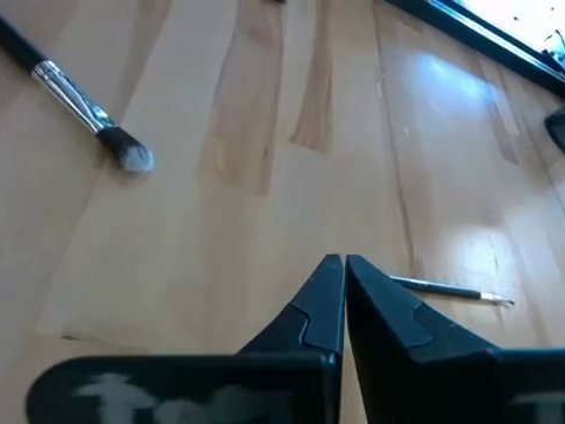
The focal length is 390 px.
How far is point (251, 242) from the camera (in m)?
0.202
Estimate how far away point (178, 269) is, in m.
0.178
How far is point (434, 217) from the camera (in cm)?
28.3
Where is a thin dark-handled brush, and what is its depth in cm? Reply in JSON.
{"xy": [132, 154], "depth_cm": 18.5}
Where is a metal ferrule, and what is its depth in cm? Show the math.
Pixel: (93, 117)
Edge pixels: (38, 65), (105, 127)
Span in the image = sqrt((105 - 38)^2 + (127 - 65)^2) = 91 px
Actual span ≈ 4.6 cm
Distance = focal length * actual span / span in the image = 390 * 4.6 / 91 = 19.7 cm
